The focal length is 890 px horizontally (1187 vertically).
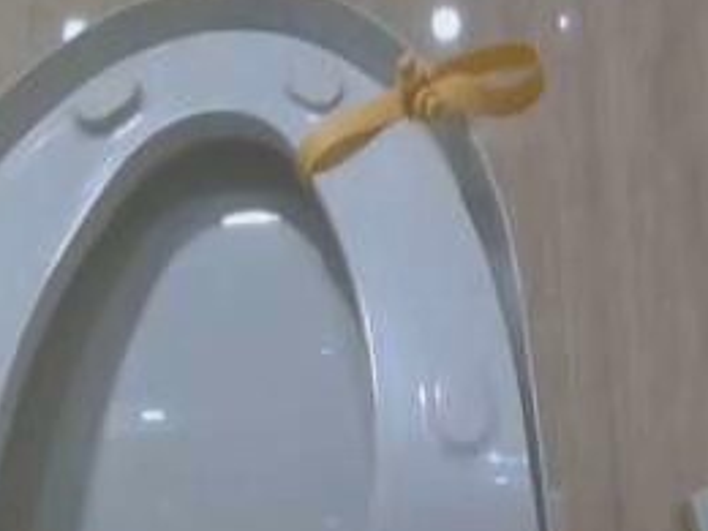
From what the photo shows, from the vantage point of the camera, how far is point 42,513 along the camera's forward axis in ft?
1.723

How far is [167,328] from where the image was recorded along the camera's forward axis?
57.9cm

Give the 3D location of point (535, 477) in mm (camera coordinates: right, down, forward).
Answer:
(90, 79, 425)

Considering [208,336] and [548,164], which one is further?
[548,164]

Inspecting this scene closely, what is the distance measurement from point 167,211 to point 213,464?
0.438ft

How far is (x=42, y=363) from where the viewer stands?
544 mm

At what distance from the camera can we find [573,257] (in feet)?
2.657

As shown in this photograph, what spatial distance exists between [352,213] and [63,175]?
180 mm

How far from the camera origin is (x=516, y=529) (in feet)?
1.355

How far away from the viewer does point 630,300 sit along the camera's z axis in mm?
789

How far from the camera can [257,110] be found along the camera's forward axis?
0.588 meters

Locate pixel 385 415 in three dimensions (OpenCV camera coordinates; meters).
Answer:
(0.017, 0.058, 0.457)

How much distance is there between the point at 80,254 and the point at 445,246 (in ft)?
0.711

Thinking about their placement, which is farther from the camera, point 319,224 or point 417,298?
point 319,224

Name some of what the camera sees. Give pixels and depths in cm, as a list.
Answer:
- lid (213,423): 54.9 cm

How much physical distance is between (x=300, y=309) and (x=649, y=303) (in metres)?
0.375

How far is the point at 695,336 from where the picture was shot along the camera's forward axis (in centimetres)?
76.9
